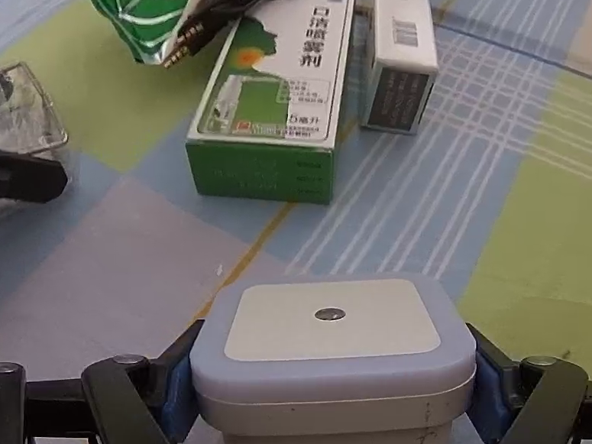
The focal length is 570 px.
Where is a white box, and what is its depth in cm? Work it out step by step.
Location: (400, 59)
Edges: (370, 27), (434, 32)
Apparent size = sqrt((434 - 370)**2 + (32 - 27)**2) = 64 px
True size ~ 2.7 cm
Depth = focal length * true size / apparent size = 570 * 2.7 / 64 = 24.0 cm
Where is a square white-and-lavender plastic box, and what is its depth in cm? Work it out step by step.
Location: (311, 374)
Edges: (193, 377), (474, 365)
Apparent size = sqrt((474 - 193)**2 + (377 - 365)**2) = 281 px
True size ~ 5.3 cm
Depth = focal length * true size / apparent size = 570 * 5.3 / 281 = 10.8 cm
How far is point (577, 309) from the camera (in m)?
0.194
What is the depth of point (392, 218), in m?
0.221
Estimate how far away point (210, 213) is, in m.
0.223
